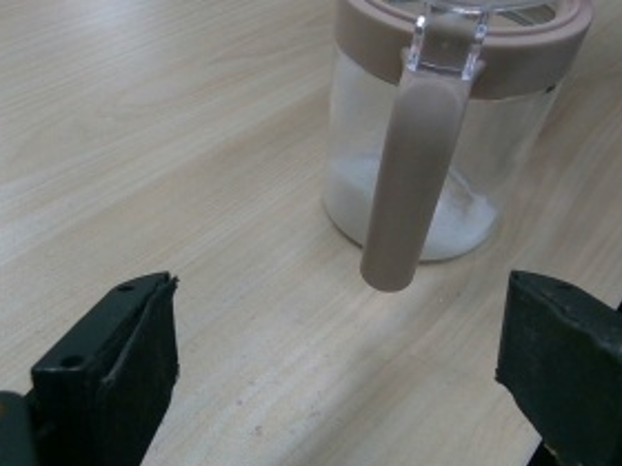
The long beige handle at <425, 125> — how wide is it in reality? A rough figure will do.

About 2 centimeters, judging by the image.

